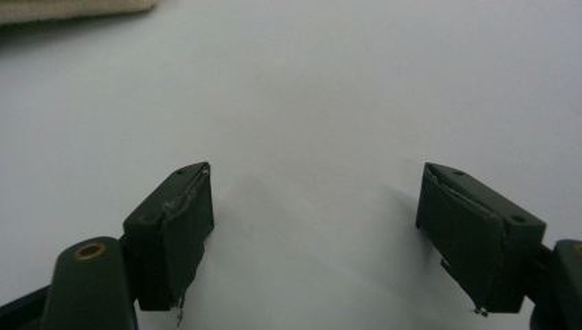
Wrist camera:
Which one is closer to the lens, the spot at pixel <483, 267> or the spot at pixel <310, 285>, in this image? That's the spot at pixel <483, 267>.
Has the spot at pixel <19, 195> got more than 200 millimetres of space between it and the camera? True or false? false
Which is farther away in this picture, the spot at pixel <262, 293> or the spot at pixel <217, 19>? Probably the spot at pixel <217, 19>.
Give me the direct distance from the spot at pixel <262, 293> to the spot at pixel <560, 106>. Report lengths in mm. Somewhere around 156 millimetres.
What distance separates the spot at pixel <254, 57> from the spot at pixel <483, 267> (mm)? roughly 128 millimetres
